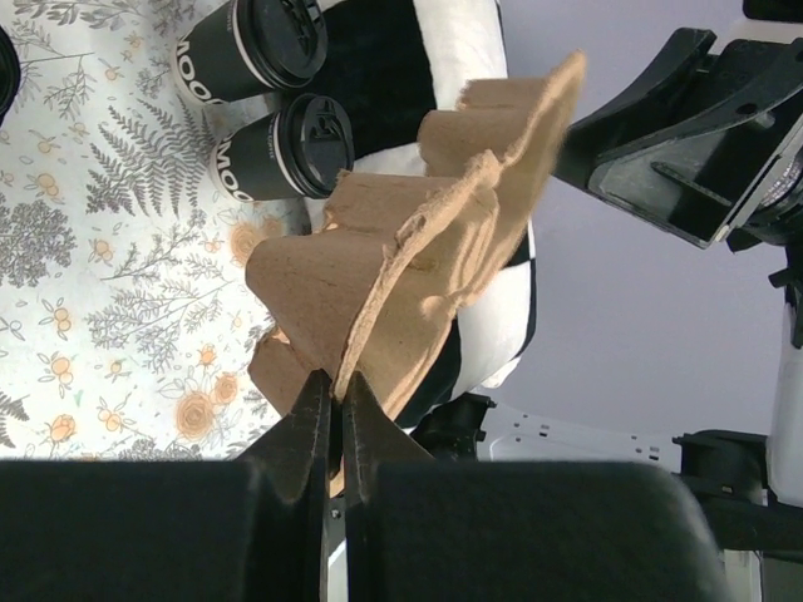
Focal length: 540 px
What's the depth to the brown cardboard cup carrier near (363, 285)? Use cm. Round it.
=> 13 centimeters
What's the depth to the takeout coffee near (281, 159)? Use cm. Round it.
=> 44 centimeters
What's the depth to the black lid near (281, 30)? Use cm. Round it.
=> 42 centimeters
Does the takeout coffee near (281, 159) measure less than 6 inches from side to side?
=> yep
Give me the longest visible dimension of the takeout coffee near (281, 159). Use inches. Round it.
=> 5 inches
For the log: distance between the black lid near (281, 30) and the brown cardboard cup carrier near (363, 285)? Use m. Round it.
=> 0.36 meters
